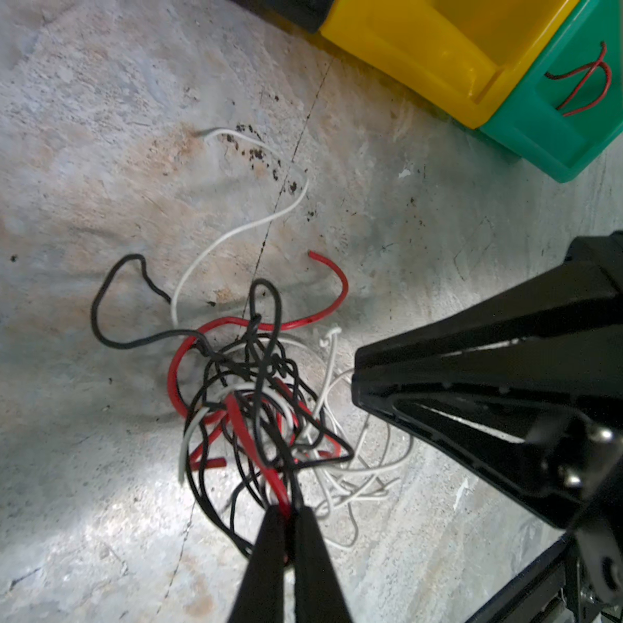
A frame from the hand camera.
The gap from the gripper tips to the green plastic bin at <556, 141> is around 28.9 cm.
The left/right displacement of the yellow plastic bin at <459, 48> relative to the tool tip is 9.1 cm right.
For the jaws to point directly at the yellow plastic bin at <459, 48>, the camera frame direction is up.
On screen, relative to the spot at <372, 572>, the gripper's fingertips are higher.
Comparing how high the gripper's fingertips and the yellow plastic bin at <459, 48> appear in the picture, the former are lower.
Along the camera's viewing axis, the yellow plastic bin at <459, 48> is 17.6 cm out.
